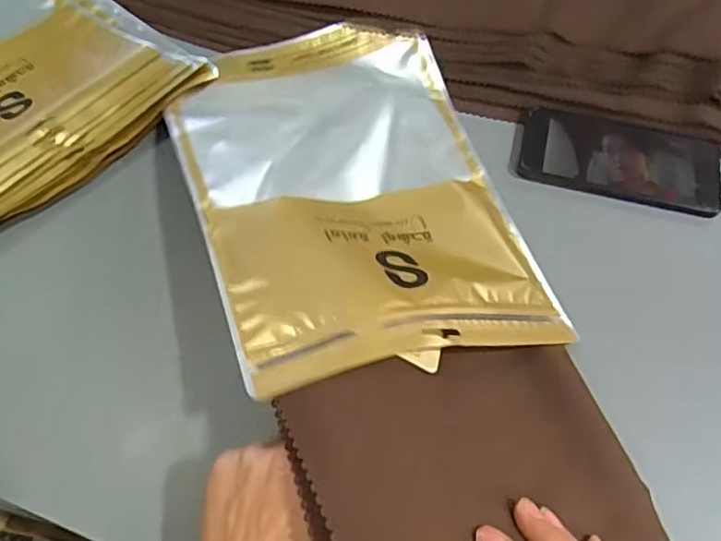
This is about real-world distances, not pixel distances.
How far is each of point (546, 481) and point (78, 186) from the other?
0.419 meters

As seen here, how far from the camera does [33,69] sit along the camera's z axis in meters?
0.555

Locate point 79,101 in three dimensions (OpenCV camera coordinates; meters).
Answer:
(-0.243, -0.147, 0.513)

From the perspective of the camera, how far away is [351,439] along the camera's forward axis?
308 mm

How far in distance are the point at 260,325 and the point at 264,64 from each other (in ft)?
0.992

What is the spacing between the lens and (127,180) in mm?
496

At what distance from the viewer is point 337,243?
40.5 cm

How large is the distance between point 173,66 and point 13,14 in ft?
0.701

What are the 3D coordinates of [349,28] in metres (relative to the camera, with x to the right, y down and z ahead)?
(-0.011, -0.233, 0.568)

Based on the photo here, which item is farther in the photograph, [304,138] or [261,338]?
[304,138]

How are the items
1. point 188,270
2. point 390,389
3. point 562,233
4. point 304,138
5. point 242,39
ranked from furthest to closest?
point 242,39
point 562,233
point 304,138
point 188,270
point 390,389

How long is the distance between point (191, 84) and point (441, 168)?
235 millimetres

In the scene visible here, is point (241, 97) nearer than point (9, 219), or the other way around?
point (9, 219)

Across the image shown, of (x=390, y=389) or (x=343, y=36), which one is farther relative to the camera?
(x=343, y=36)

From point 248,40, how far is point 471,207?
30.7cm

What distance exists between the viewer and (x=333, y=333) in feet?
1.149

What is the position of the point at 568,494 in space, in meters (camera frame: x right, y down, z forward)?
(0.121, 0.130, 0.344)

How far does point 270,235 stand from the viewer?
1.324 ft

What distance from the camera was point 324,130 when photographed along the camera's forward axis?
50.5 centimetres

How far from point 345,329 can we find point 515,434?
11.9 centimetres

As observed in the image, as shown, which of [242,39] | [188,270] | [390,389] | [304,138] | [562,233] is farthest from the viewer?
[242,39]

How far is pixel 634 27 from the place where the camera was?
0.530m

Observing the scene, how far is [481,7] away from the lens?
55.4 cm
